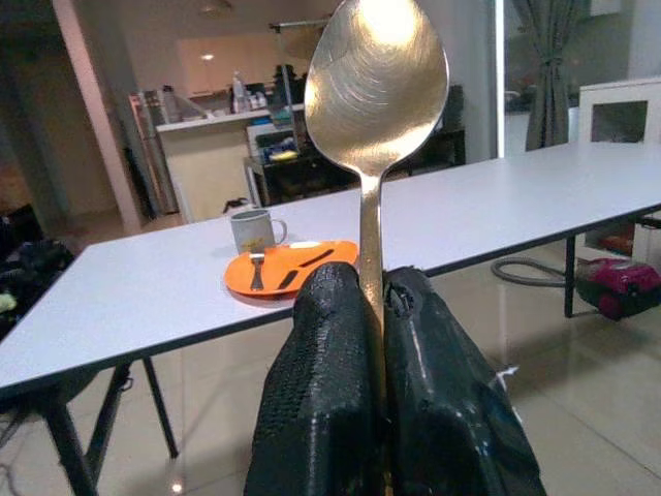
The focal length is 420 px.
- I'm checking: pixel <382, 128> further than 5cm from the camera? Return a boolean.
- True
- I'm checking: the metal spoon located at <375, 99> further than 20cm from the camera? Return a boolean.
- False
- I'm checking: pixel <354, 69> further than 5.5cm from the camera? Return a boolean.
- True
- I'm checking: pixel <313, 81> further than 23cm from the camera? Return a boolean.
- False
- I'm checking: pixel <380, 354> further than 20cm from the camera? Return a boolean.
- False
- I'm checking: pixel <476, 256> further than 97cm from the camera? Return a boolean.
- False
